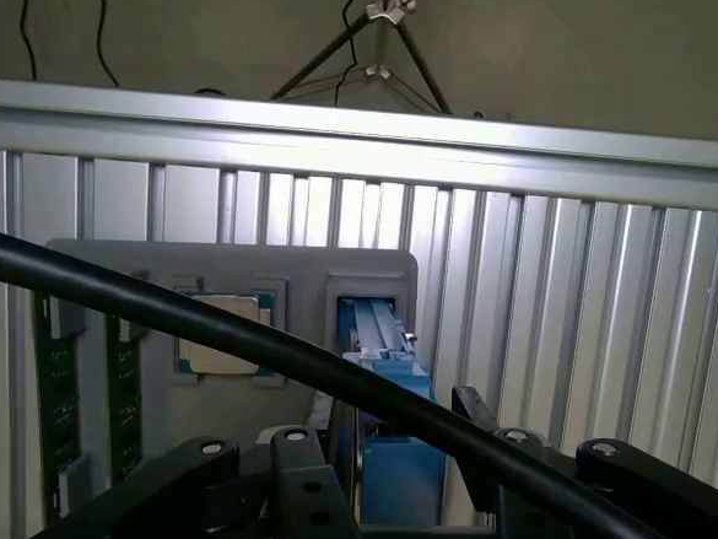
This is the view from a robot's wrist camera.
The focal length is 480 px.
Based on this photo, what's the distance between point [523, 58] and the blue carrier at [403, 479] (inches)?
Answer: 46.7 inches
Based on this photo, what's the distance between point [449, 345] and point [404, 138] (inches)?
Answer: 4.7 inches
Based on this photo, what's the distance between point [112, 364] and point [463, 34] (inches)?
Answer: 43.2 inches
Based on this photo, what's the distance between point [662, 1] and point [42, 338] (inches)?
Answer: 54.3 inches
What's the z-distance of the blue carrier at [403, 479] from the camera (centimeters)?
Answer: Roughly 11.1 centimeters.
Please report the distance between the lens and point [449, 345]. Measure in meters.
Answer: I'd estimate 0.277 meters.
